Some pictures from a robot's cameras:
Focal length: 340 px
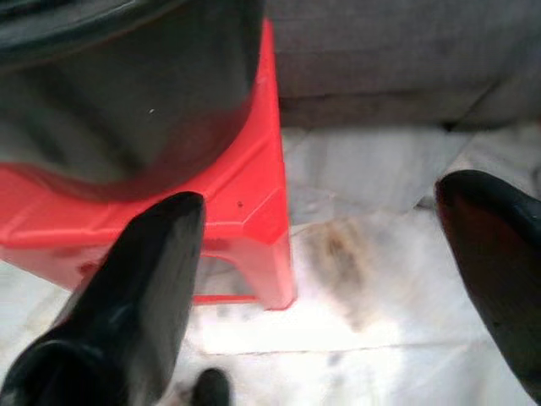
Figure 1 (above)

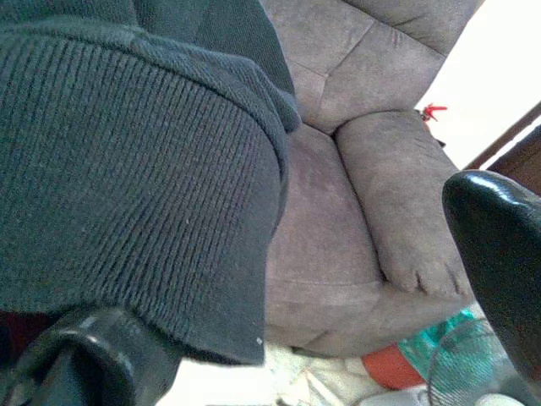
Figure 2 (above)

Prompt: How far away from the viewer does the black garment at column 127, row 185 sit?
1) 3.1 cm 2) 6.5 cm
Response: 2)

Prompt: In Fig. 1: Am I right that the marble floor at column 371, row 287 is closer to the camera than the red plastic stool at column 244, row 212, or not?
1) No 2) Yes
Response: 1)

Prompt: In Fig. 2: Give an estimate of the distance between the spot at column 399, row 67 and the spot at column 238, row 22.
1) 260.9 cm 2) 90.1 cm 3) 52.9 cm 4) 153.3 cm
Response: 2)

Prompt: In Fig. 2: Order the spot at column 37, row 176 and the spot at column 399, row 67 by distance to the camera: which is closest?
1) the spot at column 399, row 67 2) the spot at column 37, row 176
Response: 2)

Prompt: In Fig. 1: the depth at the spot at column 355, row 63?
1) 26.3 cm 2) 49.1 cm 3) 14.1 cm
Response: 2)

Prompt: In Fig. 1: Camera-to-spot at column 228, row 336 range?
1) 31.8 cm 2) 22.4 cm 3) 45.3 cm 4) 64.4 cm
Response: 4)

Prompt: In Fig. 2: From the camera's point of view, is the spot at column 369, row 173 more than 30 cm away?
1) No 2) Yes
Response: 2)

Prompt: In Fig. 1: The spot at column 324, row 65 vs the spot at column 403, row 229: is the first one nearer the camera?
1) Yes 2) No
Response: 1)

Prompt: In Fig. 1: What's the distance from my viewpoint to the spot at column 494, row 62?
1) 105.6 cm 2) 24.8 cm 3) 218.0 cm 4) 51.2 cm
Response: 4)

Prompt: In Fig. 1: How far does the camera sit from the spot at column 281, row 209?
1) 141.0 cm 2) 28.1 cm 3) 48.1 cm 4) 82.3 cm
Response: 2)

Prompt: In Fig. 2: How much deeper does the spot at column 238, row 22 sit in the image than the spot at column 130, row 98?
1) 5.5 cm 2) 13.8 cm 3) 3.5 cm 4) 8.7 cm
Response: 1)

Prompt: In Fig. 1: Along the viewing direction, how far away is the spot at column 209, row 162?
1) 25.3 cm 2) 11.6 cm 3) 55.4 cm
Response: 1)

